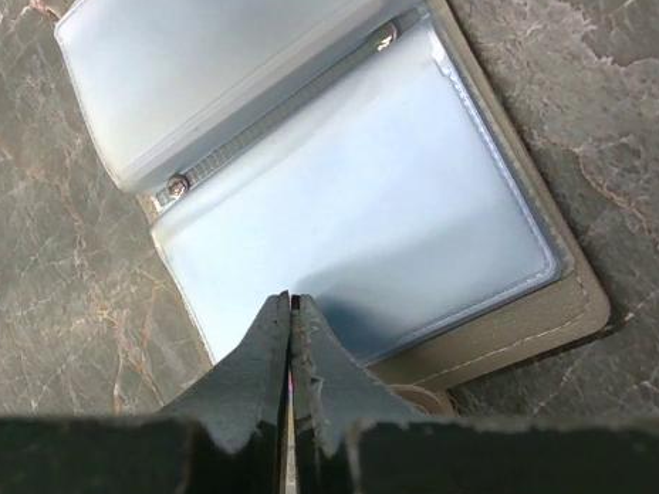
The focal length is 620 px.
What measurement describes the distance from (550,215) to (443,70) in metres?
0.038

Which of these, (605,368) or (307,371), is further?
(605,368)

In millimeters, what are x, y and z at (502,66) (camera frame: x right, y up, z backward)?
(37, 39, -135)

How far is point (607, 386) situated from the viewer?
128mm

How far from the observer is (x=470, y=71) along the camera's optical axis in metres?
0.134

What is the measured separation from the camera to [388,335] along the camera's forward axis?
14.3cm

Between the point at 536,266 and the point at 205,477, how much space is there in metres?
0.103

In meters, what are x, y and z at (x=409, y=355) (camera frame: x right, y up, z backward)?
(0.018, -0.025, -0.143)

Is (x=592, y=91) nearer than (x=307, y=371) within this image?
No

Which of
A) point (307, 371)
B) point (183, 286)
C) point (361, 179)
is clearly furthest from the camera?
point (183, 286)

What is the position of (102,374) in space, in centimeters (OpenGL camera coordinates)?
(-7.5, -4.2, -20.0)

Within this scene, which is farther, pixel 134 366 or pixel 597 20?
pixel 134 366

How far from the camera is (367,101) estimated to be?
0.466 feet

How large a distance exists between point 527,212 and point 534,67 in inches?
1.23

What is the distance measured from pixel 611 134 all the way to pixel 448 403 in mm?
68

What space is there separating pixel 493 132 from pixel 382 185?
27 mm

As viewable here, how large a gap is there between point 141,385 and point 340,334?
78mm

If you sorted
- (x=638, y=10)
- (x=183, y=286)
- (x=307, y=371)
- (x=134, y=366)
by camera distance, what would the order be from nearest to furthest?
(x=307, y=371) → (x=638, y=10) → (x=183, y=286) → (x=134, y=366)

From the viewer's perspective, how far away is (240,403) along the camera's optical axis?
82 millimetres

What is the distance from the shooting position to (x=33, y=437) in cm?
3.3

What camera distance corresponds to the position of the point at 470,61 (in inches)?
5.29

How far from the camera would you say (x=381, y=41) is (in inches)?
5.49

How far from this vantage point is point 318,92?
147 millimetres
